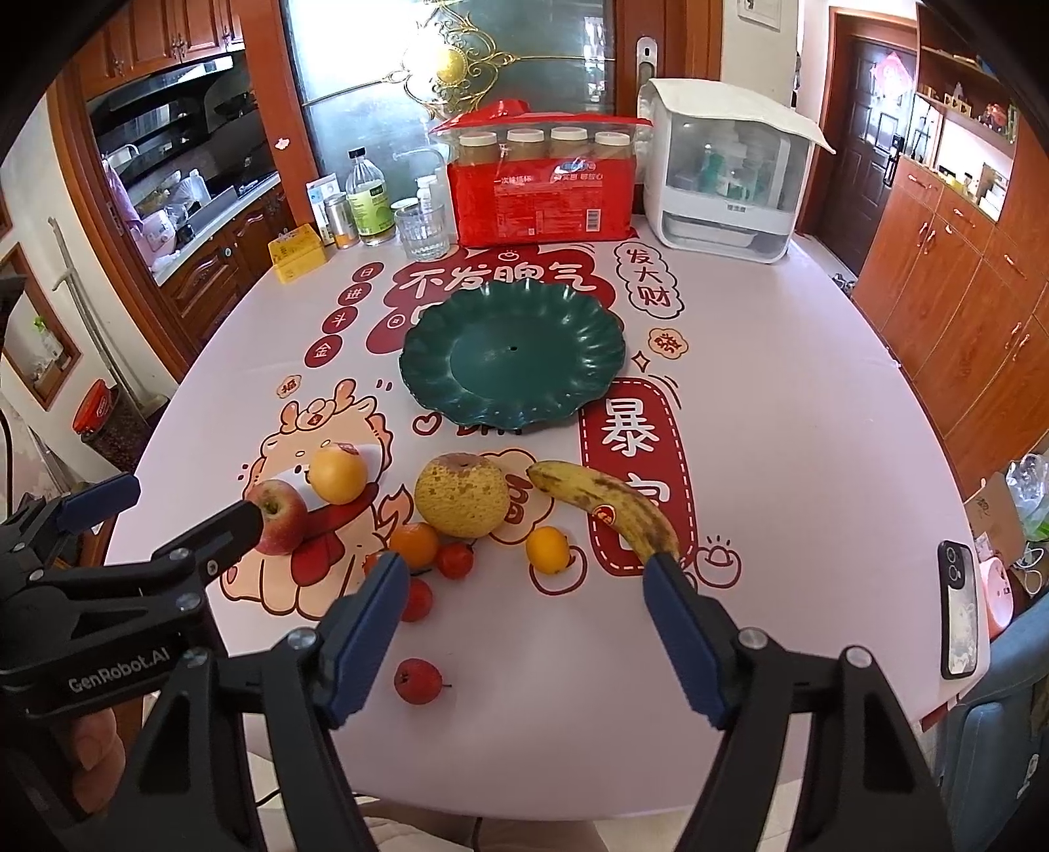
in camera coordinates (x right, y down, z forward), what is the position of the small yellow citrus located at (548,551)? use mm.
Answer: [16, 72, 281]
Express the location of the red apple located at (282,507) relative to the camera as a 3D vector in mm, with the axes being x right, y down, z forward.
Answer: [-203, 47, 287]
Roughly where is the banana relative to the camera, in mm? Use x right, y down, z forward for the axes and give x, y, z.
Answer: [42, 27, 305]
